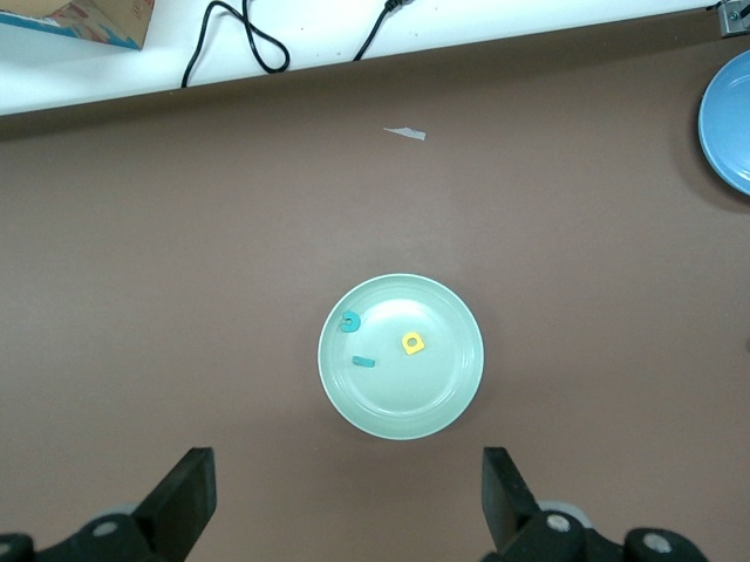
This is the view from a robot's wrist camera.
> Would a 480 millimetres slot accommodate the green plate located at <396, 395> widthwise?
yes
